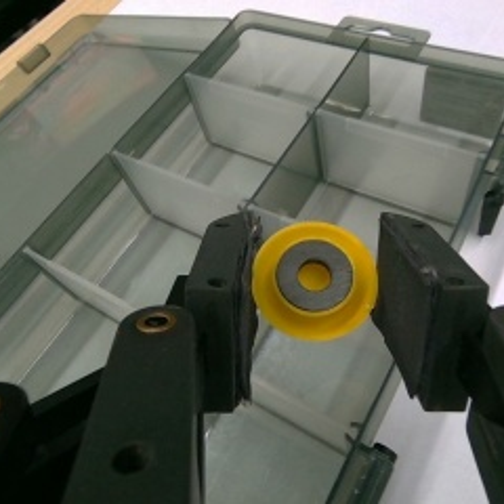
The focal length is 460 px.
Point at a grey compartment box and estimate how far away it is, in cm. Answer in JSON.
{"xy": [192, 120], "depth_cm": 22.4}
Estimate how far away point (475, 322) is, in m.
0.076
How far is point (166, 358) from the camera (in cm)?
6.3
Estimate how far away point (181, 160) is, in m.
0.222
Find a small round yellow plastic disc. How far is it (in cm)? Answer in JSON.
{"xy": [324, 324], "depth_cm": 9.0}
